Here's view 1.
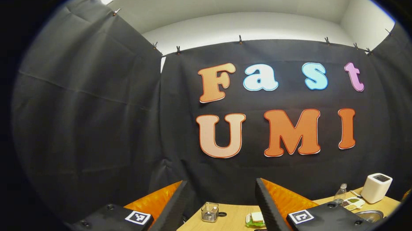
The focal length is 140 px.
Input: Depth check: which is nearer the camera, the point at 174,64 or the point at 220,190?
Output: point at 220,190
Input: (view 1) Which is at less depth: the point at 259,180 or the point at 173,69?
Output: point at 259,180
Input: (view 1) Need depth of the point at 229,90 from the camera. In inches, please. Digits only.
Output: 37.5
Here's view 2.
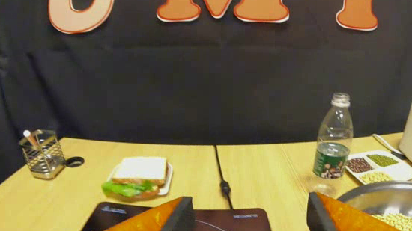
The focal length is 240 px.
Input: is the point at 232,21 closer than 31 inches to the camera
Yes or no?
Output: Yes
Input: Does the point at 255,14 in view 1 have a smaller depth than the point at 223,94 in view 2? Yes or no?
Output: No
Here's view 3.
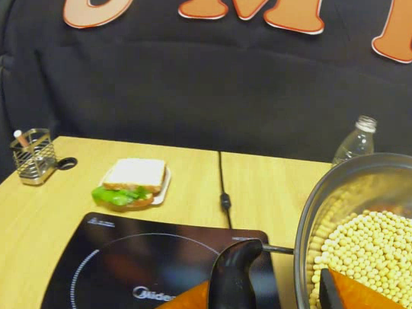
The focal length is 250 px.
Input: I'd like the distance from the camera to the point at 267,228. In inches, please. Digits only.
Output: 15.0
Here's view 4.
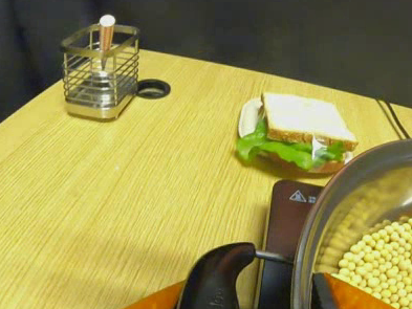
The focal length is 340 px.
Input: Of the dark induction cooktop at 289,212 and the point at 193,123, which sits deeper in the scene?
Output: point at 193,123
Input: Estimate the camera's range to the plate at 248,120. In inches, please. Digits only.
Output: 17.6
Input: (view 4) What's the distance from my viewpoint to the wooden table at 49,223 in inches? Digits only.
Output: 11.3
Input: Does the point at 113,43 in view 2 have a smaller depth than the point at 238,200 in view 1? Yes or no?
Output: Yes
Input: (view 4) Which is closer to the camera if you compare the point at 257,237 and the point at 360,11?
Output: point at 257,237
